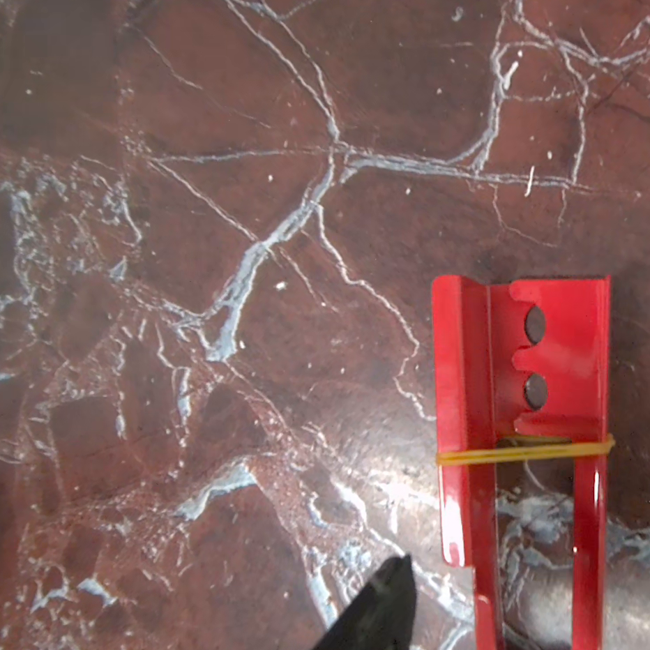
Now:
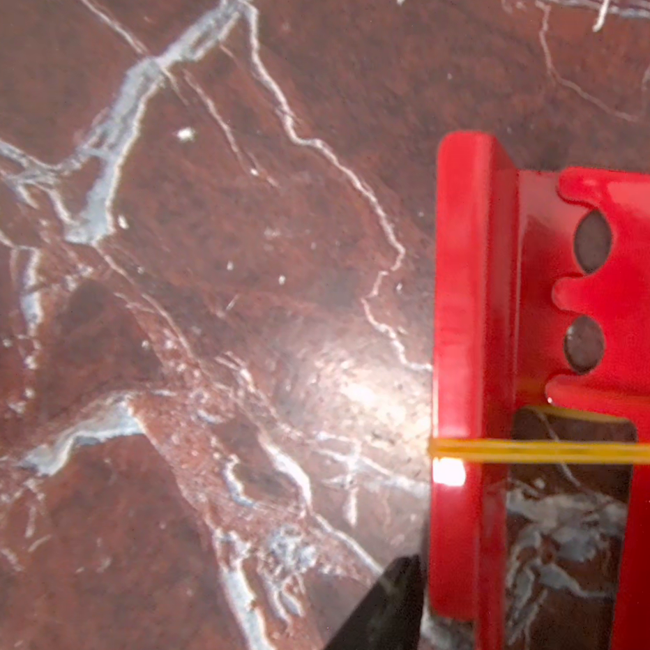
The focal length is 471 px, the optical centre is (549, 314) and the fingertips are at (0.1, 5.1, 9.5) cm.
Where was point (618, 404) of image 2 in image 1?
[560, 428]
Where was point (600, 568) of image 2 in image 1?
[564, 547]
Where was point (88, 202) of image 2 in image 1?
[221, 334]
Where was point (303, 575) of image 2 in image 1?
[363, 574]
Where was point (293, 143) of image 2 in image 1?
[347, 283]
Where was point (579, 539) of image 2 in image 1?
[547, 527]
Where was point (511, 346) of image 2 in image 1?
[489, 397]
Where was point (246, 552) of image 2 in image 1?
[324, 561]
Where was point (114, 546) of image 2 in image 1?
[235, 566]
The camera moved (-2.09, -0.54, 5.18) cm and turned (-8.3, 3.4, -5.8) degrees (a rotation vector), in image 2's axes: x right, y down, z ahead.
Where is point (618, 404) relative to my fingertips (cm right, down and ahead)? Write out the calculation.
Match in image 1: (560, 428)
Lens distortion: small
With the camera's turn undone = (560, 428) rotated by (8.3, -3.4, 5.8) degrees = (524, 357)
Parallax in x = 524 − 618 = -94 px
Pixels from centre = 524 − 549 = -25 px
Depth = (focal length × move right − pixels from centre × move ahead) / parallax = (471 × (-2.09) − (-25) × 5.18) / (-94) = (-984.39 − (-129.5)) / (-94) = -854.89 / (-94) = 9.1 cm
Right of the camera = (x − centre x) × depth / focal length = (618 − 549) × 9.1 / 471 = 1.3 cm
Down from the camera = (y − centre y) × depth / focal length = (404 − 314) × 9.1 / 471 = 1.7 cm
Offset = (right, down, depth) − fingertips = (1.3, 1.7, 9.1) − (0.1, 5.1, 9.5) = (1.2, -3.4, -0.4) cm
Would the fingertips close on that exact spot? no
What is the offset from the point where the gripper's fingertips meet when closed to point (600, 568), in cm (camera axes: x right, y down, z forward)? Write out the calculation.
Match in image 1: (564, 547)
Lens distortion: small
With the camera's turn undone = (564, 547) rotated by (8.3, -3.4, 5.8) degrees = (517, 466)
Parallax in y = 466 − 568 = -102 px
Pixels from centre = 466 − 314 = 152 px
Depth = (focal length × move down − pixels from centre × move ahead) / parallax = (471 × (-0.54) − 152 × 5.18) / (-102) = (-254.34 − 787.36) / (-102) = -1041.7 / (-102) = 10.2 cm
Right of the camera ≈ 1.1 cm
Down from the camera ≈ 5.2 cm
Offset = (right, down, depth) − fingertips = (1.1, 5.2, 10.2) − (0.1, 5.1, 9.5) = (1.0, 0.1, 0.7) cm
Would the fingertips close on that exact spot? maybe
